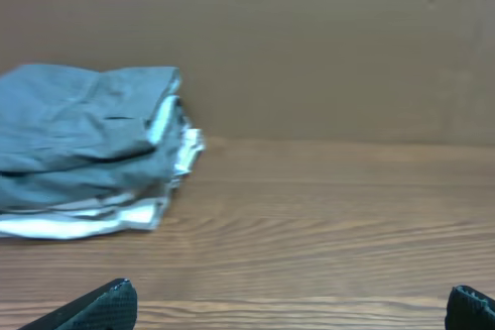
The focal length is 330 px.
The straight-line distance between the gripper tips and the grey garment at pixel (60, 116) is 15.5 inches.
